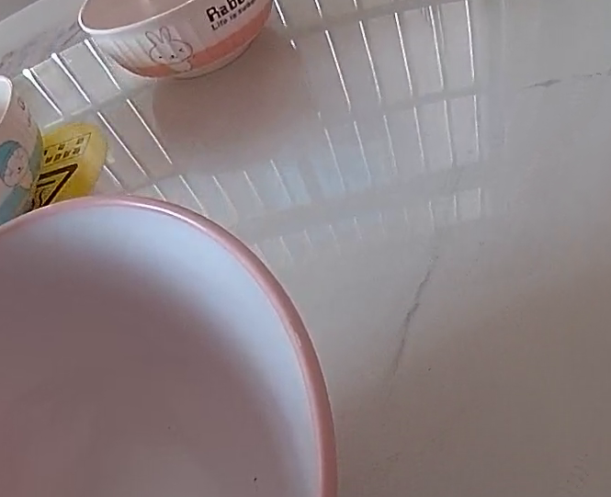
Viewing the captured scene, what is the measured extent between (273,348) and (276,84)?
0.215 meters

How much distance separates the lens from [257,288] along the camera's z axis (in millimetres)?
124

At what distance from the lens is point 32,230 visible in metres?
0.146

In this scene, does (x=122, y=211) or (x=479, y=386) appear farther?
(x=479, y=386)

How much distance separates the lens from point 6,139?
0.265 meters

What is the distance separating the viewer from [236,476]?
141mm

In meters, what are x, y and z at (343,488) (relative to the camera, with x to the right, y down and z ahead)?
(0.013, 0.080, 0.177)

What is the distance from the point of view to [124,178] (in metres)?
0.299

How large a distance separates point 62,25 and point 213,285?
441 mm

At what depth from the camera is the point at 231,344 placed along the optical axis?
0.141 meters

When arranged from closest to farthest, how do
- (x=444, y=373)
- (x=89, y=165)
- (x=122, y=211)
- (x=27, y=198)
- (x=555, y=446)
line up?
(x=122, y=211)
(x=555, y=446)
(x=444, y=373)
(x=27, y=198)
(x=89, y=165)

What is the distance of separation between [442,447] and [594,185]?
0.130 meters

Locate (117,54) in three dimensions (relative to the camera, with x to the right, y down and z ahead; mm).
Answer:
(-103, -115, 298)

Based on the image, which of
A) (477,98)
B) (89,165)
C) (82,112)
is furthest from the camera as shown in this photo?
(82,112)

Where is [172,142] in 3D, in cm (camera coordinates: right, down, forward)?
(-7.2, -6.0, 30.4)

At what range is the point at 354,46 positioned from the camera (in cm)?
31.0

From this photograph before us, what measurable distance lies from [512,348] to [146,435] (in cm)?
12.7

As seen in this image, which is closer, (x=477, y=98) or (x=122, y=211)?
(x=122, y=211)

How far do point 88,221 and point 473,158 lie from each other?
167mm

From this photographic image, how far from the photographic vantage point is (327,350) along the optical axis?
208mm

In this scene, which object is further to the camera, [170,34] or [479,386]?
[170,34]

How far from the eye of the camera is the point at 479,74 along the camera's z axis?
273mm

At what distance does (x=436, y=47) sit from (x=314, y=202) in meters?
0.123
